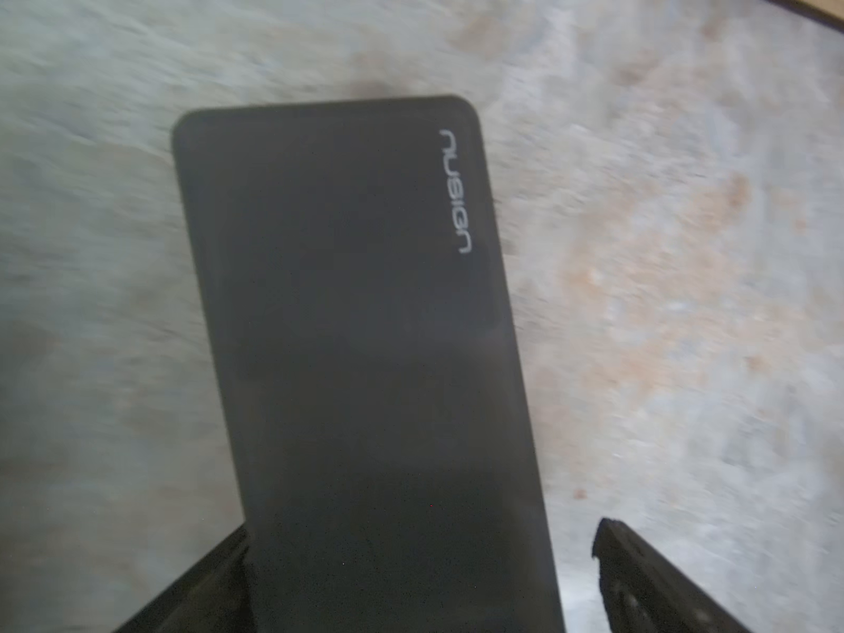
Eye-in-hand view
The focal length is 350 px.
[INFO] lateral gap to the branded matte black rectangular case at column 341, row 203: left 2.3 cm
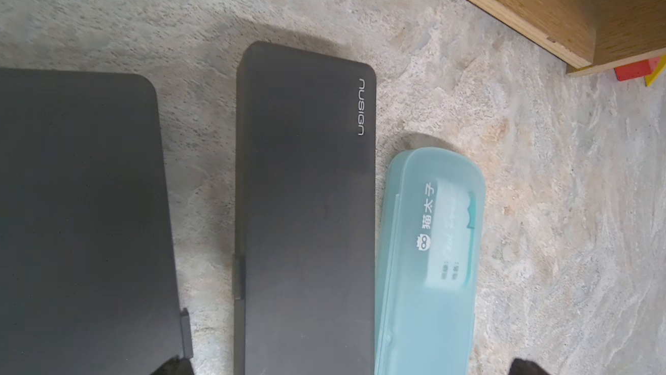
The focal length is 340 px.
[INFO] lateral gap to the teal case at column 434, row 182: right 5.0 cm
